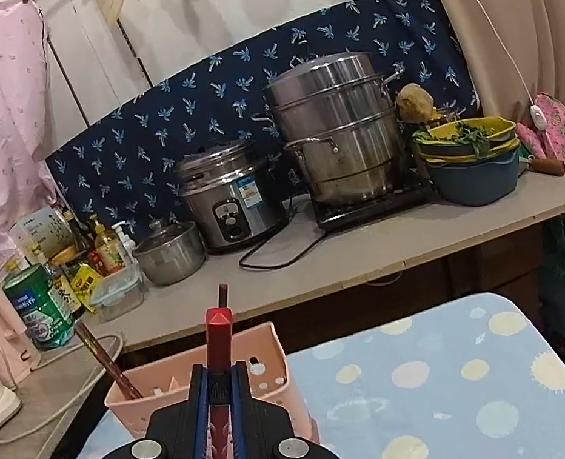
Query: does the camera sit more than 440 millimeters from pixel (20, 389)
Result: yep
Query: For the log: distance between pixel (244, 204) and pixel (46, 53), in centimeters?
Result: 102.8 centimeters
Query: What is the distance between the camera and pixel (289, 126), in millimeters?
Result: 814 millimeters
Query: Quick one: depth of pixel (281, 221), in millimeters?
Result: 1003 millimeters
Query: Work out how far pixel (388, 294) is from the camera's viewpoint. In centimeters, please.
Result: 75.6 centimeters
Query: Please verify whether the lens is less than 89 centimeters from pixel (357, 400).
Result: yep
